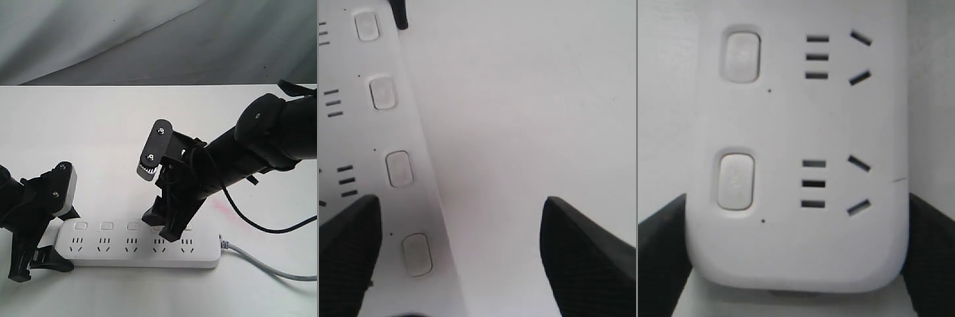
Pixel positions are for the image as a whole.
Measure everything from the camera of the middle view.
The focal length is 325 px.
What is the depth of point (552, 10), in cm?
22.5
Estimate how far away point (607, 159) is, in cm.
19.9
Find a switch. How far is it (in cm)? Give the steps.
Location: (415, 254)
Opposite edges: (413, 234), (420, 275)
Apparent size = sqrt((420 - 413)^2 + (275 - 234)^2) = 42 px
Actual size: about 1.8 cm
Depth = focal length * actual size / apparent size = 325 * 1.8 / 42 = 13.9 cm
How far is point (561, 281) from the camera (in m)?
0.092
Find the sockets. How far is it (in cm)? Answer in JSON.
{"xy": [329, 185], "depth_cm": 15.4}
